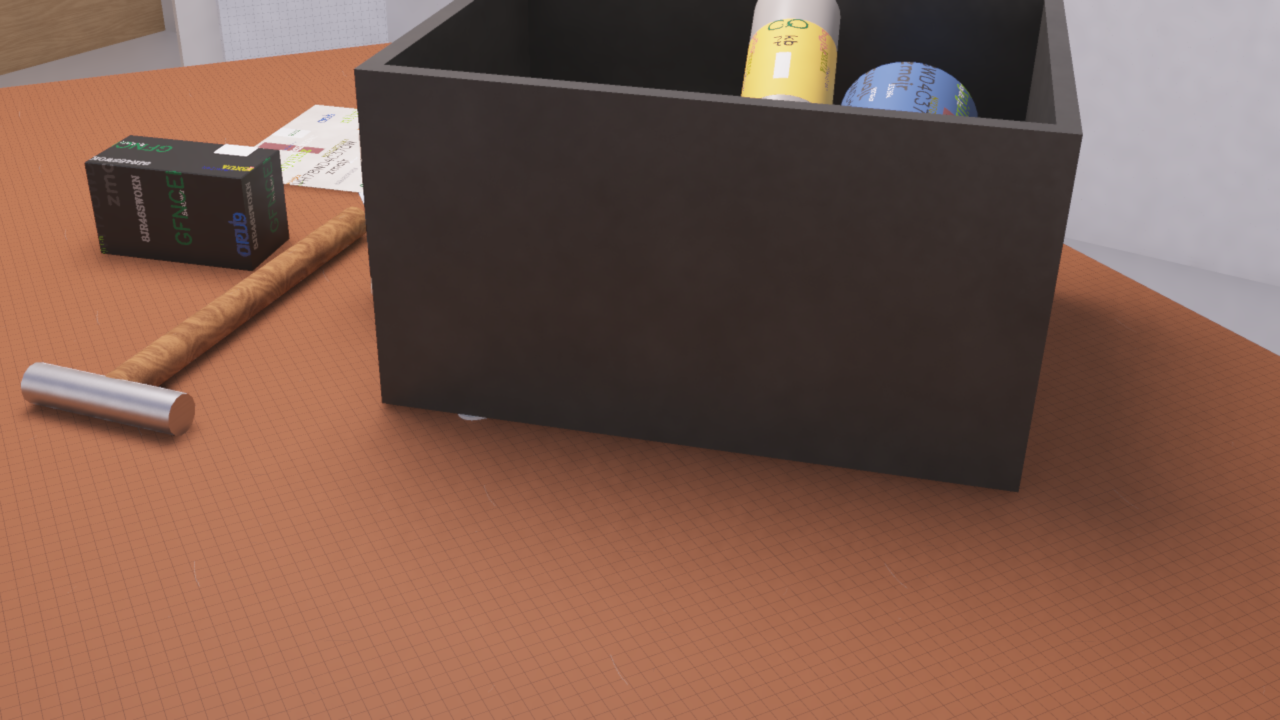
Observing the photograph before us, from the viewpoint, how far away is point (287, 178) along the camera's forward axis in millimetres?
1227

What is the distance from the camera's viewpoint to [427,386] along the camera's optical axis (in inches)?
34.21

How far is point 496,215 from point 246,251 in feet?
1.091

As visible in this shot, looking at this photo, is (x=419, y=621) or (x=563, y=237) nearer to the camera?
(x=419, y=621)

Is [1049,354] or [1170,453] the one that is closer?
[1170,453]

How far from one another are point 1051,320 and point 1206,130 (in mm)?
2524

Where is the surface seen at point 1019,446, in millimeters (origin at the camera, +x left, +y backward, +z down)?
(-219, -792, 50)

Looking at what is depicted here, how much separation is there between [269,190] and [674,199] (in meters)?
0.432

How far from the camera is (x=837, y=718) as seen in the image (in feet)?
2.102

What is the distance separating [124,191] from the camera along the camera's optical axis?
1.051 meters

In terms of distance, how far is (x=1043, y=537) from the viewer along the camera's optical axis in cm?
77.0

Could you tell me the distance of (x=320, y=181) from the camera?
48.10 inches

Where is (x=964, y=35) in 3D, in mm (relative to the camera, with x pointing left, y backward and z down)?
(-230, -973, -230)

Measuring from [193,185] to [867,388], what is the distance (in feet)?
1.793

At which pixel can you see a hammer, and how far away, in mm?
[185, 342], 911 mm

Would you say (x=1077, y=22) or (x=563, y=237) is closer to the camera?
(x=563, y=237)

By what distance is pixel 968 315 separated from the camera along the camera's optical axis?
2.497 ft

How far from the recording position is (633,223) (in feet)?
2.567
